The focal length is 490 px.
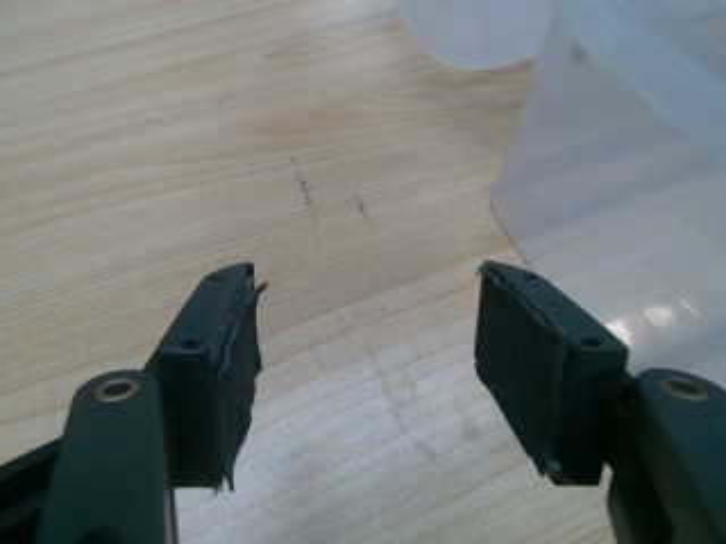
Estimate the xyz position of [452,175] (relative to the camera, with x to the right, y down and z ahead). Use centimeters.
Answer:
(4.0, -4.4, 22.8)

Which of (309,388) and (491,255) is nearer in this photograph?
(309,388)

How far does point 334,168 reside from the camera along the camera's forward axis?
8.98 inches

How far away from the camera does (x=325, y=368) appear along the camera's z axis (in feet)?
0.585

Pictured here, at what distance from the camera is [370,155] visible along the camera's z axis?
23.3cm

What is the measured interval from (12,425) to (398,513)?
0.137m

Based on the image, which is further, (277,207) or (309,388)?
(277,207)

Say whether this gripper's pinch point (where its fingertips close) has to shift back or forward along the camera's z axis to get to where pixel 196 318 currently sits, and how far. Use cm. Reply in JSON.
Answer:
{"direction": "back", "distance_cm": 3.5}

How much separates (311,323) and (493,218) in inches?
3.56

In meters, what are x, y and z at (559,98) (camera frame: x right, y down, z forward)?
(0.061, -0.054, 0.158)

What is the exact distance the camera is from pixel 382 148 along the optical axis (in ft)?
0.773

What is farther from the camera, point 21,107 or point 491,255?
point 21,107

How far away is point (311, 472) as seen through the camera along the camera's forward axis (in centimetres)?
16.0

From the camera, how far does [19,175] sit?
0.725 feet

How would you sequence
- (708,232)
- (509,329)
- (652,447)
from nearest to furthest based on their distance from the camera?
(652,447) < (509,329) < (708,232)

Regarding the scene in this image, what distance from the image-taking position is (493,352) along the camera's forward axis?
0.102 m

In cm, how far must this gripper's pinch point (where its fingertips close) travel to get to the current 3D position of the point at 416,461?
7.6

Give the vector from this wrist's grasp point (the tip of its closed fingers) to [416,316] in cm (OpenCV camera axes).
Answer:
(2.1, 1.0, 7.7)

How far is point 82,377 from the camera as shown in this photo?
0.568 ft

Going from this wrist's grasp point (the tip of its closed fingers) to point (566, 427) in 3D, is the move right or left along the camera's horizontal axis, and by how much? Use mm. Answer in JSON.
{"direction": "right", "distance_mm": 32}

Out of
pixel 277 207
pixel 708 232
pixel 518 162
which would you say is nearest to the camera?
pixel 708 232

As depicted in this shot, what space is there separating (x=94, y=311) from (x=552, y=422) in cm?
17.3

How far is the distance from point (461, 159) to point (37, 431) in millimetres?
205

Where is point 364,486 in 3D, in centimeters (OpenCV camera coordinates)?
(0.0, 6.9, 15.8)

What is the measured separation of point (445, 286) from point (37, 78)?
24.8 cm

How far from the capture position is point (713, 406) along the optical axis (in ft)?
0.221
